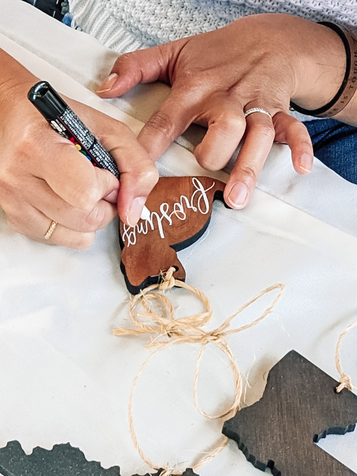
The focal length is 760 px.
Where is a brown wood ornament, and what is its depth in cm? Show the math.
Position in the image: (166, 229)
Edges: (126, 286), (205, 177)
Size in the image = sqrt((205 - 126)^2 + (286 - 177)^2) = 135 px
Physical size ≈ 9.0 cm
Depth = focal length * physical size / size in the image = 760 * 9.0 / 135 = 50.7 cm
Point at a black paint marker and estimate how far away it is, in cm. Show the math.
Position in the image: (73, 128)
Edges: (34, 85), (149, 216)
Size in the image = sqrt((149 - 34)^2 + (216 - 85)^2) = 174 px
Physical size ≈ 10.1 cm
Depth = focal length * physical size / size in the image = 760 * 10.1 / 174 = 44.1 cm
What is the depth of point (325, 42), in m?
0.577
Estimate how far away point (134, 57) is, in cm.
56.6
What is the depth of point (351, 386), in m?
0.451
